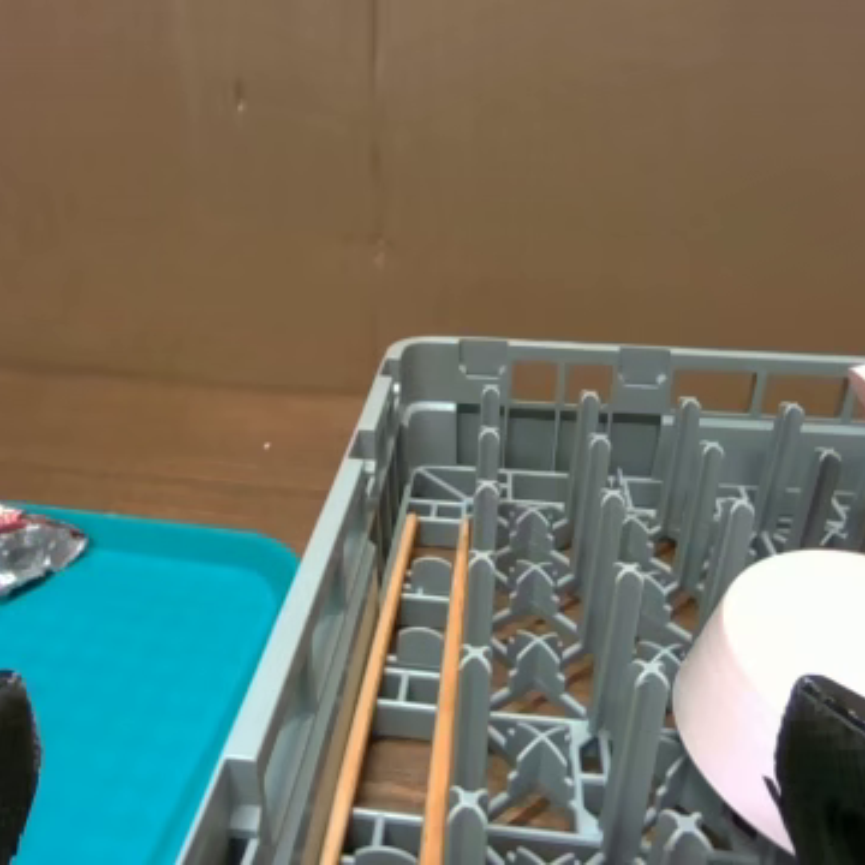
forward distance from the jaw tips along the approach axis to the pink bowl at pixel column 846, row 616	13.3 cm
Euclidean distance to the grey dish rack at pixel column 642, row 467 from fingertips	41.6 cm
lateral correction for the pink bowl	Right
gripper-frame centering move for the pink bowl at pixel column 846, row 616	Right by 14.3 cm, down by 8.9 cm
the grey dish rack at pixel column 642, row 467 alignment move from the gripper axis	Right by 14.6 cm, down by 15.1 cm
